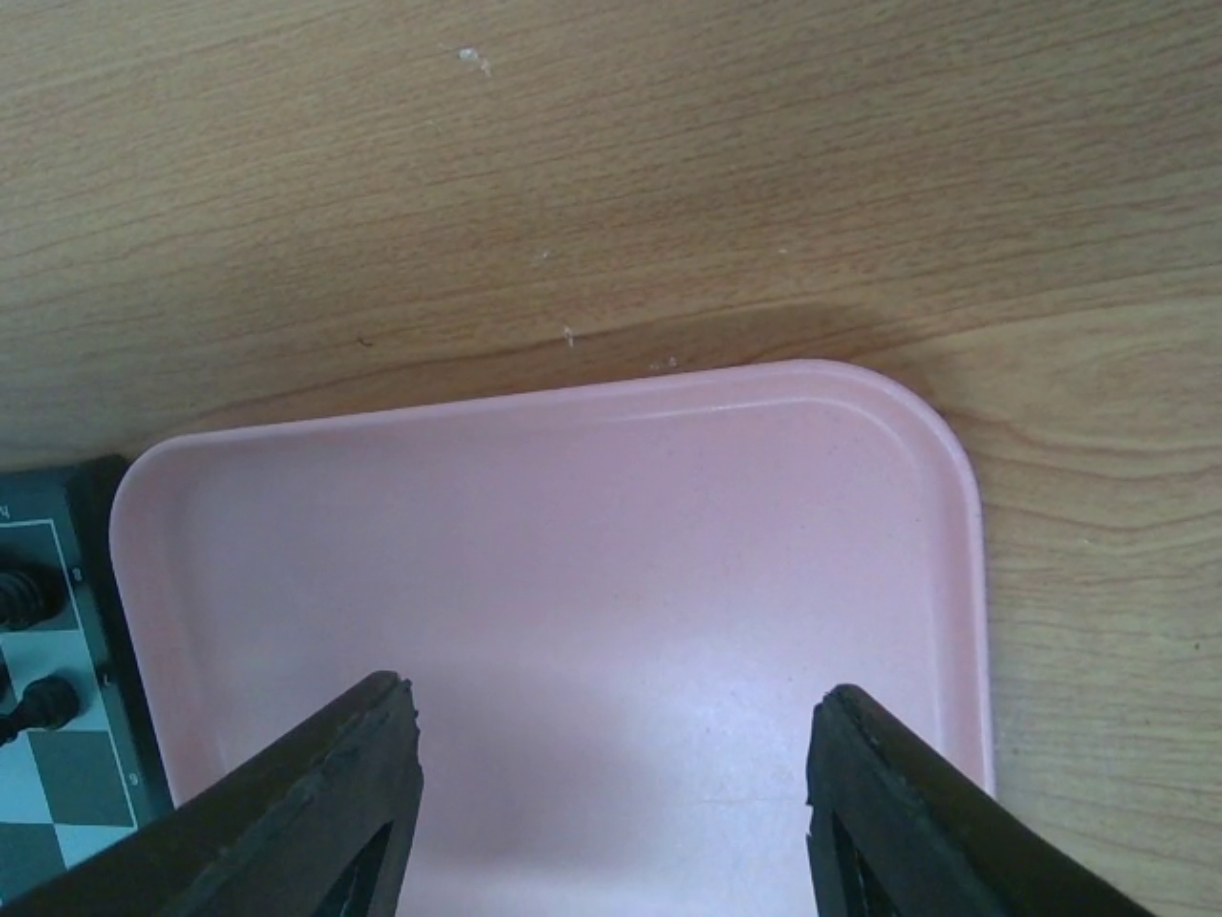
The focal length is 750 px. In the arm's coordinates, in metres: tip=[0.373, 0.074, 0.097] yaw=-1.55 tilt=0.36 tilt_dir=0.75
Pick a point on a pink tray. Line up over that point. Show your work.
Pink tray: at (621, 581)
Where the gripper would land: (709, 536)
Error right in the picture ≈ -0.021 m
Error up in the picture ≈ -0.014 m
Picture right, in the arm's axes = (cos(yaw), sin(yaw)) = (cos(-1.55), sin(-1.55)) = (0.021, -1.000)
Picture up, in the arm's axes = (-sin(yaw), cos(yaw)) = (1.000, 0.021)
Move = error right × picture right + error up × picture up = -0.021 × (0.021, -1.000) + (-0.014) × (1.000, 0.021) = (-0.014, 0.021) m
New position = tip + move = (0.373, 0.074) + (-0.014, 0.021) = (0.359, 0.095) m
Distance to move = √((-0.014)² + 0.021²) = 0.025 m
Already lined up (within 0.02 m)? 0.025 ≥ 0.02, so no
